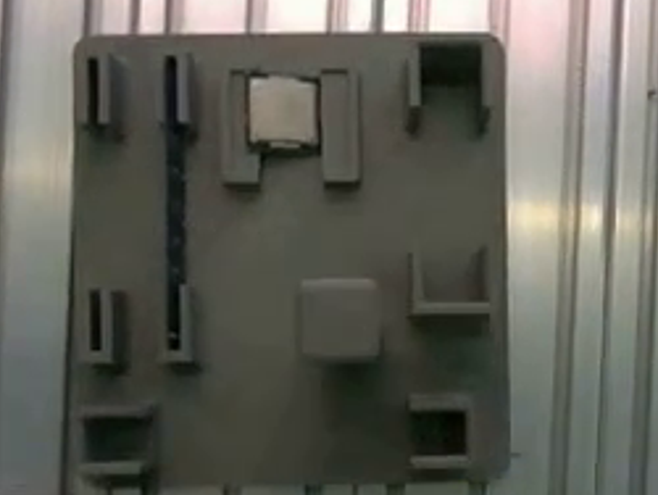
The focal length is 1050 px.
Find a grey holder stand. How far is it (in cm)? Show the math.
Location: (293, 196)
Endpoints: (284, 38), (289, 483)
Size in pixels = √((289 - 284)² + (483 - 38)²) = 445 px
Actual size ≈ 21.5 cm
Depth = focal length × actual size / size in pixels = 1050 × 21.5 / 445 = 50.7 cm
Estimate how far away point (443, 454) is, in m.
0.48
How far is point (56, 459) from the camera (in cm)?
50.6
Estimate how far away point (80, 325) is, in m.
0.48
